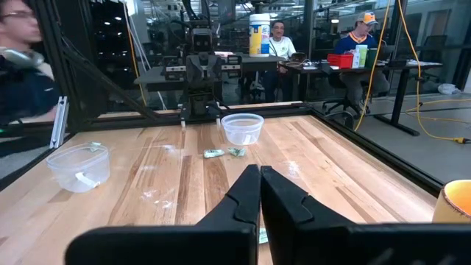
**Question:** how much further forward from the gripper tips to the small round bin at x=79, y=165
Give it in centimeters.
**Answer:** 25.2 centimeters

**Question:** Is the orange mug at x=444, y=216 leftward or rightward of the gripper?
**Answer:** right

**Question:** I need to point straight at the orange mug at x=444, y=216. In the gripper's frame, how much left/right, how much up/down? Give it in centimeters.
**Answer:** 17.6 centimeters right and 9.1 centimeters down

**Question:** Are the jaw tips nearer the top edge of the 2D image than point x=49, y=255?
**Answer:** yes

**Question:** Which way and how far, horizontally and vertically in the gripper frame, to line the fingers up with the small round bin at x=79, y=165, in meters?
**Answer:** 0.278 meters left and 0.132 meters down

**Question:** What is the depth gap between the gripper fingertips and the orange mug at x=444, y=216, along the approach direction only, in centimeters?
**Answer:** 8.0 centimeters

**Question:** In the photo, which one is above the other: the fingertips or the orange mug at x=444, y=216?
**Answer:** the fingertips

